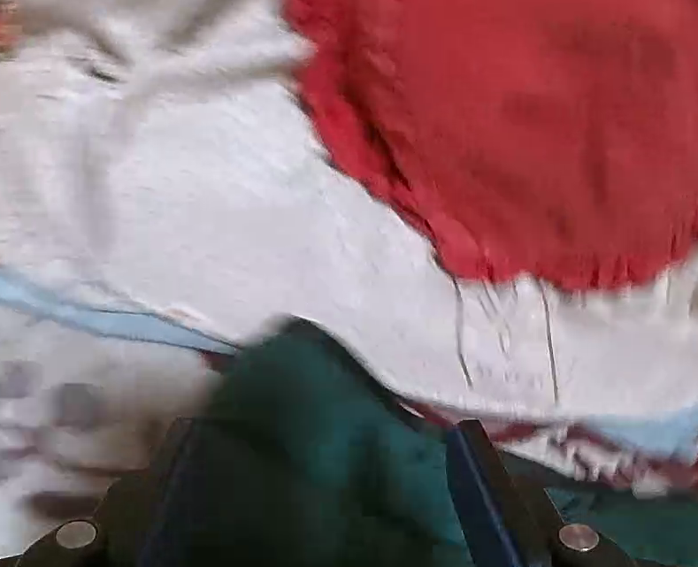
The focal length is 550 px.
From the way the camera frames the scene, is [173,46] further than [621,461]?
No

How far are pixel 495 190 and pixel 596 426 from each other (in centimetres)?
20.4

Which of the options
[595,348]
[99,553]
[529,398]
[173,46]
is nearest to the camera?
[99,553]

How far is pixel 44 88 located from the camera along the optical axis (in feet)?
0.838

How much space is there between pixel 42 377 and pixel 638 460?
44.8cm

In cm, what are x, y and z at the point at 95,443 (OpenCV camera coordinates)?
(-10.7, 6.7, 20.6)

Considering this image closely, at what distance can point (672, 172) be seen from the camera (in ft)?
1.202

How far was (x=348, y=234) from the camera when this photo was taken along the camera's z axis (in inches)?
14.06

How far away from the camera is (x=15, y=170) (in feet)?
0.730

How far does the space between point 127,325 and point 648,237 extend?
406 millimetres

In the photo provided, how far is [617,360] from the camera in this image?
0.431m

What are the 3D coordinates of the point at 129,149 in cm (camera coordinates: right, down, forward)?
(-13.1, -8.2, 30.2)

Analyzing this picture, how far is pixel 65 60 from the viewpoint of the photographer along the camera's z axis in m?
0.270

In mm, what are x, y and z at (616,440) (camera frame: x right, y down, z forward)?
(225, 129, 405)

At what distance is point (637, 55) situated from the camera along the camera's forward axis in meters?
0.299

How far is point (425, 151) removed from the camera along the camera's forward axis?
0.342m

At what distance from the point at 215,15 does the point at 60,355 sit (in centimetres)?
23.7

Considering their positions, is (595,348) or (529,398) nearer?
(529,398)

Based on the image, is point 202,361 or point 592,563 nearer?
point 592,563

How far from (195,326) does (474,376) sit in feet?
0.608

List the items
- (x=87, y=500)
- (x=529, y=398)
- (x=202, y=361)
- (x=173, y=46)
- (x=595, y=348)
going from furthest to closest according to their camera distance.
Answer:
1. (x=595, y=348)
2. (x=529, y=398)
3. (x=173, y=46)
4. (x=202, y=361)
5. (x=87, y=500)

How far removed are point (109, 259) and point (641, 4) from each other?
1.154ft

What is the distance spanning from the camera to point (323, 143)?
0.355m
